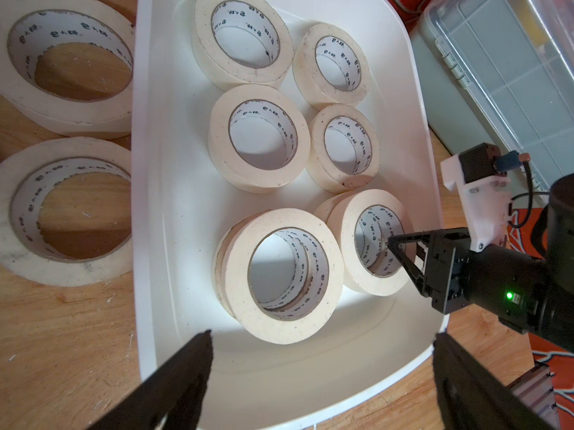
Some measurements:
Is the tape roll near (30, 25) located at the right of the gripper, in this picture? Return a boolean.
false
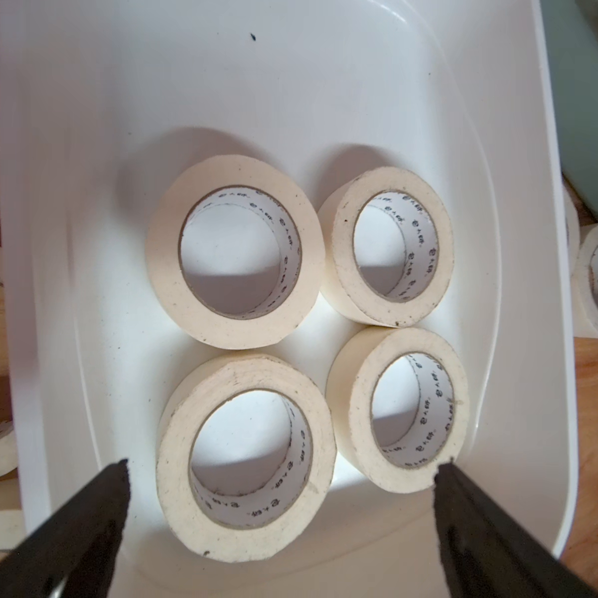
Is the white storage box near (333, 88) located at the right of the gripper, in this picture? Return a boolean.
true
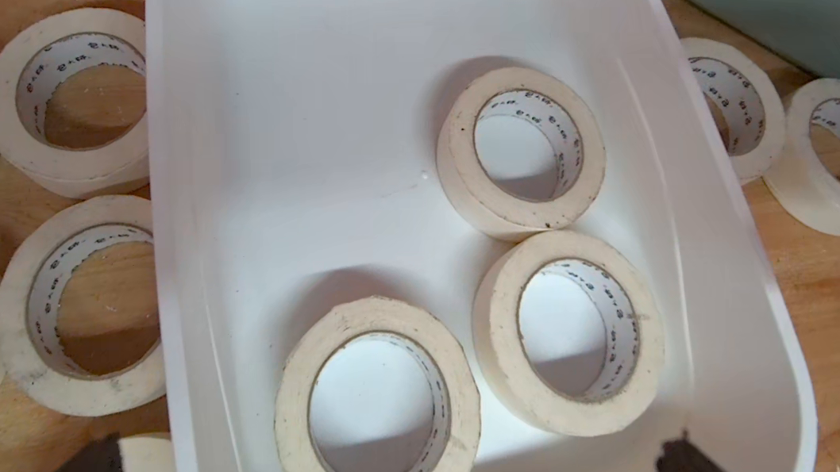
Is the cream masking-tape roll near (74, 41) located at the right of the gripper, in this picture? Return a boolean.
false
